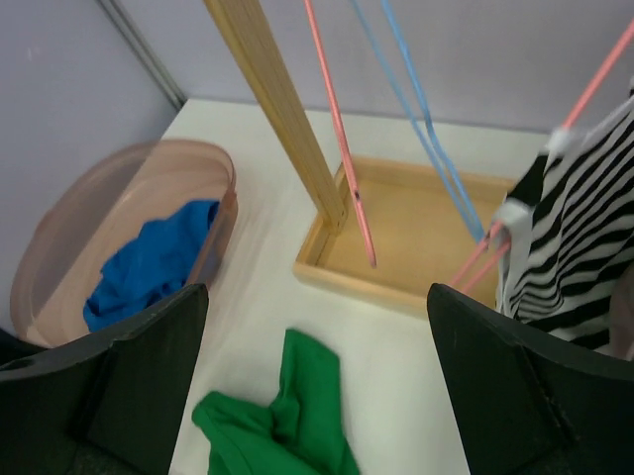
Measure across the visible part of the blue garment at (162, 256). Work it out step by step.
Physical span ≈ 30.0 cm
Edges: (89, 328), (217, 203)
Span in the image = sqrt((217 - 89)^2 + (328 - 203)^2) = 179 px
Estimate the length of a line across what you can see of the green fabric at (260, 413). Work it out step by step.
Physical span ≈ 19.1 cm
Edges: (196, 425), (340, 399)
Span in the image = sqrt((340 - 196)^2 + (425 - 399)^2) = 146 px
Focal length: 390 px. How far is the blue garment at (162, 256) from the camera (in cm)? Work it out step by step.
Distance = focal length * physical span / span in the image = 390 * 30.0 / 179 = 65.4 cm
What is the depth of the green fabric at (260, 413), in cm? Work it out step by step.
Distance = focal length * physical span / span in the image = 390 * 19.1 / 146 = 51.0 cm
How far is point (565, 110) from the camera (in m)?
0.623
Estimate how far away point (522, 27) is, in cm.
53.3
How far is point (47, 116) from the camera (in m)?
0.725
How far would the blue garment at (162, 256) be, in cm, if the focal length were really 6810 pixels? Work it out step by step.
Distance = focal length * physical span / span in the image = 6810 * 30.0 / 179 = 1141.3 cm
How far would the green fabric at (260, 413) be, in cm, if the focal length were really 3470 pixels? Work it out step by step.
Distance = focal length * physical span / span in the image = 3470 * 19.1 / 146 = 454.0 cm
